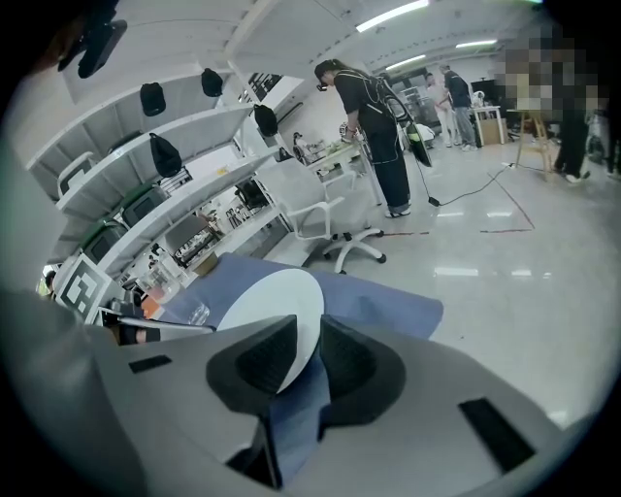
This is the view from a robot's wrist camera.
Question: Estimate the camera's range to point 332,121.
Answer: approx. 358.0 centimeters

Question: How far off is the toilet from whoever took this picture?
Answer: no toilet in this image

